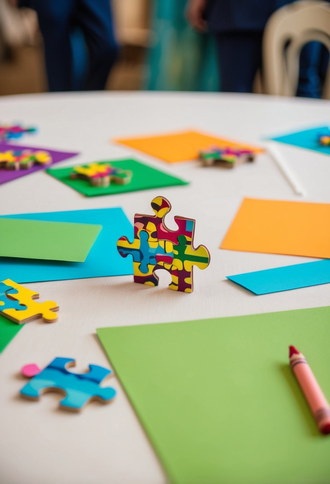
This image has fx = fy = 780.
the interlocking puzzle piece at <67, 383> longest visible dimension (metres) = 0.06
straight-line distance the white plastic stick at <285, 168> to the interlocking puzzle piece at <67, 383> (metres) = 0.37
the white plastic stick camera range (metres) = 0.75
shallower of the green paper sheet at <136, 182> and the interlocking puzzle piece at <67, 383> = interlocking puzzle piece
